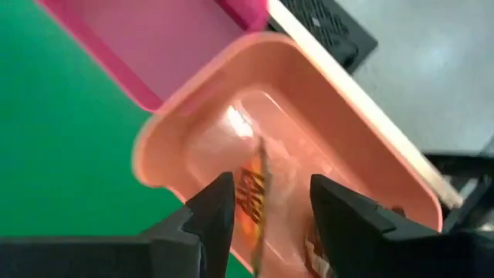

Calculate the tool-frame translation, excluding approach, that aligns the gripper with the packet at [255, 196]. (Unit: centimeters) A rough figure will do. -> left: 1, then down: 5
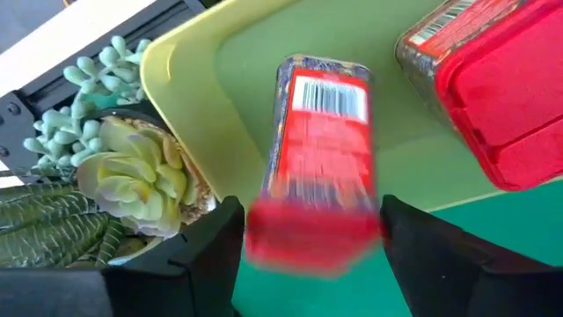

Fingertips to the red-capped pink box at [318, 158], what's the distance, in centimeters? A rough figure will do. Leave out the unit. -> 2
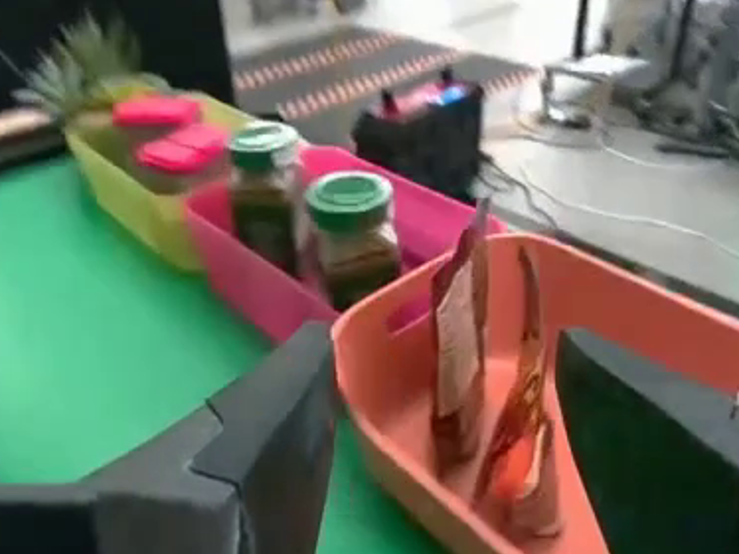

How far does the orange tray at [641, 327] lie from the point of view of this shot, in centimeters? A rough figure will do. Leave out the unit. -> 32
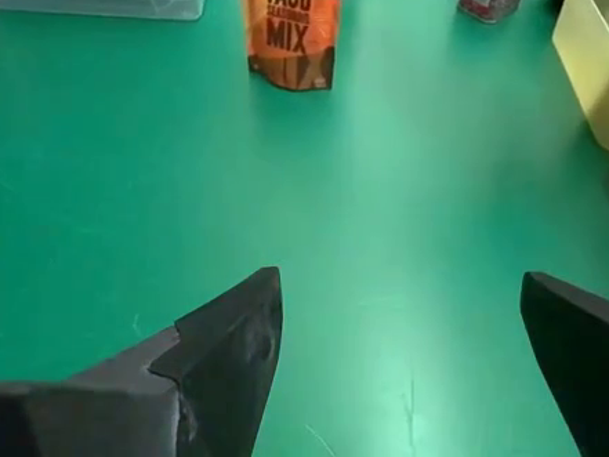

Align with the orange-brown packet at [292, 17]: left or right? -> left
